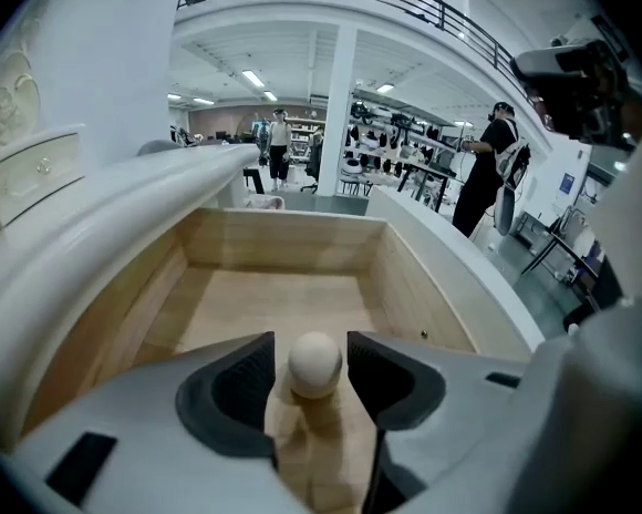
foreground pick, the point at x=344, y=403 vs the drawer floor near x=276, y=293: the point at x=344, y=403
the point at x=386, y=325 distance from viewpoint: 17.2 centimetres
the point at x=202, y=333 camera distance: 13.3 centimetres
